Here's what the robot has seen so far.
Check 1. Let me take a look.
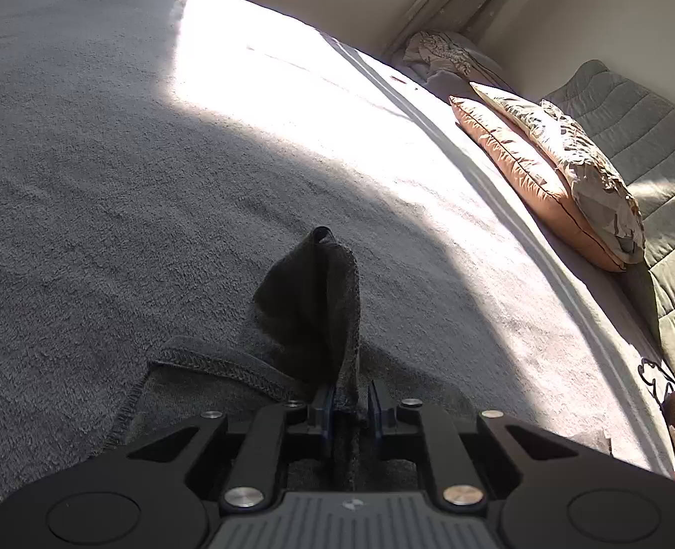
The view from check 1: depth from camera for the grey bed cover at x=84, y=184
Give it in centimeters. roughly 18.2 cm
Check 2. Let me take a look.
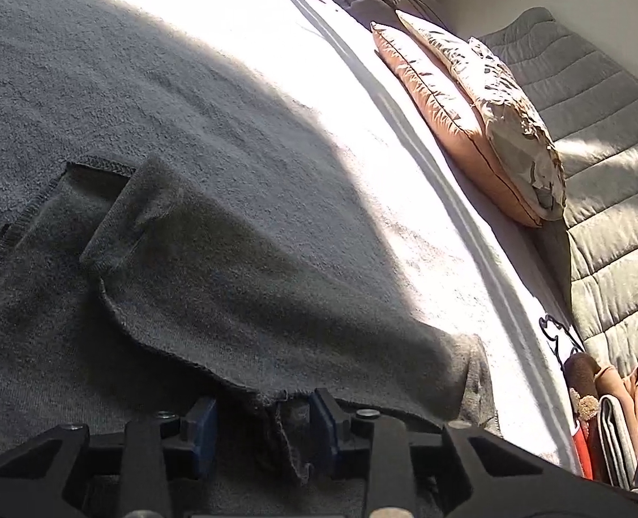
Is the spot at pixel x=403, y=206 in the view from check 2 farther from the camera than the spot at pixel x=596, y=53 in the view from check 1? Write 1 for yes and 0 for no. 0
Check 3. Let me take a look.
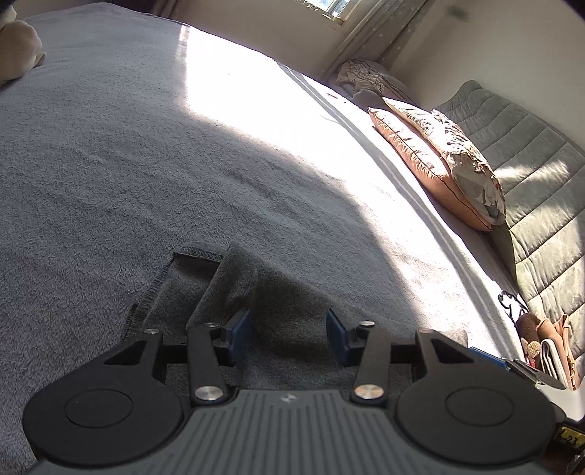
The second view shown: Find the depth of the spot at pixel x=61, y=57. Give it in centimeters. roughly 22.0 cm
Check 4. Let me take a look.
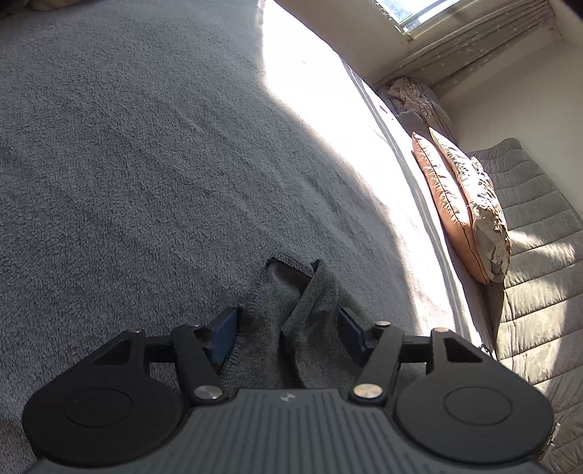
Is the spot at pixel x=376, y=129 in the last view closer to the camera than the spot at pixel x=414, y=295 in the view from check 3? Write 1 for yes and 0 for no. 0
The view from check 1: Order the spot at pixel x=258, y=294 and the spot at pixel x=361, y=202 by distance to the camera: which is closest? the spot at pixel x=258, y=294
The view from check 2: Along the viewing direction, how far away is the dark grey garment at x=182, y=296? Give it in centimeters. roughly 16.3 cm
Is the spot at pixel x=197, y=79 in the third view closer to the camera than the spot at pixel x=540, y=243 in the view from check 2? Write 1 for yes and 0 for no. 1
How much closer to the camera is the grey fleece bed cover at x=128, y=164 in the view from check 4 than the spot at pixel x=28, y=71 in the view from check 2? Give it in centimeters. 4.1 cm
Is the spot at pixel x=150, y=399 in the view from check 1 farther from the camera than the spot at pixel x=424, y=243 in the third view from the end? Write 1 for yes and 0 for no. 0
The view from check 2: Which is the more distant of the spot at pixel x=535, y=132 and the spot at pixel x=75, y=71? the spot at pixel x=535, y=132
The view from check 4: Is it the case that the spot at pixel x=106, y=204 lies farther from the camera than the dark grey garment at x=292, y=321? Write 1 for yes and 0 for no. 0
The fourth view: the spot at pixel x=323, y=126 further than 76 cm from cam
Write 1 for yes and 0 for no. 0
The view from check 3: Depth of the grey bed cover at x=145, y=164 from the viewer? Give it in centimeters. roughly 22.7 cm
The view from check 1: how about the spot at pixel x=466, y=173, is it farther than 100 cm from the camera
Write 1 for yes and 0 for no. 0
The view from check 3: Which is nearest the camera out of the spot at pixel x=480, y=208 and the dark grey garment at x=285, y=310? the dark grey garment at x=285, y=310
